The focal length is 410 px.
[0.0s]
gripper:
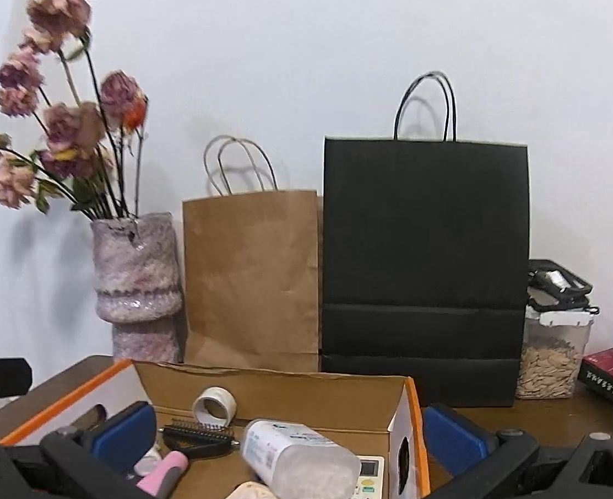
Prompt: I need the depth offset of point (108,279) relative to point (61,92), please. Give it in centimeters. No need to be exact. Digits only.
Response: -13

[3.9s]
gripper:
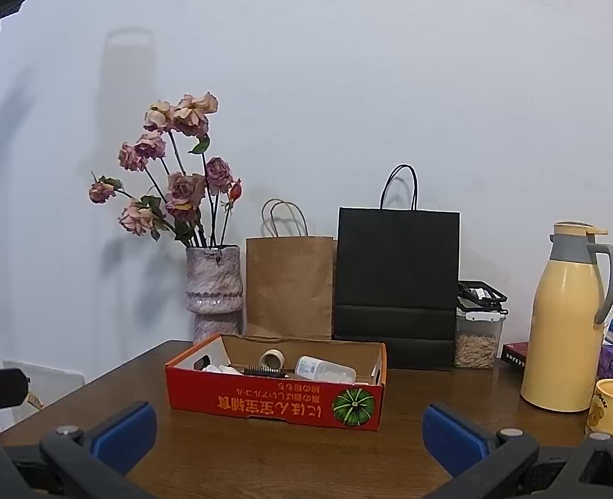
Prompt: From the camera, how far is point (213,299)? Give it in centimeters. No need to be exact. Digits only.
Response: 87

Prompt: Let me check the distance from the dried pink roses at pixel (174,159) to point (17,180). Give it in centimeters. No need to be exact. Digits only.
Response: 63

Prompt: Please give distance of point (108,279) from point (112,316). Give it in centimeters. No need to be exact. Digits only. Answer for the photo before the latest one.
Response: 5

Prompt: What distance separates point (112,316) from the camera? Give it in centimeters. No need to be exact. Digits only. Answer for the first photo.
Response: 52

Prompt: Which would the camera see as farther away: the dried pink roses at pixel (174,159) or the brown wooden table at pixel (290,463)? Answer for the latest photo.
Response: dried pink roses

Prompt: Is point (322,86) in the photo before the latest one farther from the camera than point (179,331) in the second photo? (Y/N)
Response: N.

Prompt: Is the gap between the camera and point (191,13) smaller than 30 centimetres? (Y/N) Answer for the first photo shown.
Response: N.

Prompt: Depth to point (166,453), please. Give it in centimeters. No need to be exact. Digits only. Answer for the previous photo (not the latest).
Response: 36

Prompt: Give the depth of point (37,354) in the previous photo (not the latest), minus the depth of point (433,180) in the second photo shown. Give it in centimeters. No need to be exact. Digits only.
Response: -19

